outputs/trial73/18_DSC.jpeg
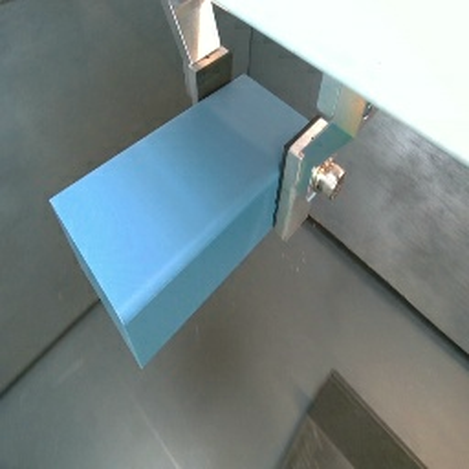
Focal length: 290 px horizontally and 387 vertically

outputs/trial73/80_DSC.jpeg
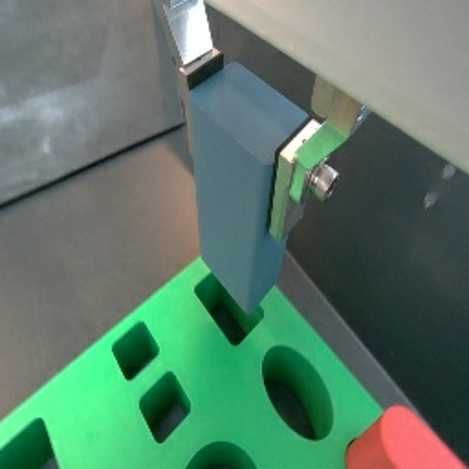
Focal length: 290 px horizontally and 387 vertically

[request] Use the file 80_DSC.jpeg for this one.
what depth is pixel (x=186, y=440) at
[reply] roughly 18.0 cm
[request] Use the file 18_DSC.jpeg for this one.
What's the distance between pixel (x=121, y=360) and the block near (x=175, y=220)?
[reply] roughly 21.1 cm
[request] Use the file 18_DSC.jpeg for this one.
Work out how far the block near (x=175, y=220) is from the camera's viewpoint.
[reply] roughly 10.7 cm
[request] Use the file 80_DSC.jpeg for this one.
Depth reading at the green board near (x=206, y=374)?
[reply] roughly 20.2 cm
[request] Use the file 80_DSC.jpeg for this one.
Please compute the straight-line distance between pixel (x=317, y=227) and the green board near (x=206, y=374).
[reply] roughly 16.1 cm
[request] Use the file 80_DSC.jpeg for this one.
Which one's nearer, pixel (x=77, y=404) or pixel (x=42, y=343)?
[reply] pixel (x=77, y=404)
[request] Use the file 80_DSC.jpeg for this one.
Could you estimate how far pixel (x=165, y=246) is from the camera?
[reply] roughly 32.3 cm
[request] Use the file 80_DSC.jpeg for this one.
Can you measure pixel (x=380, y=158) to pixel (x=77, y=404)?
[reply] roughly 26.5 cm
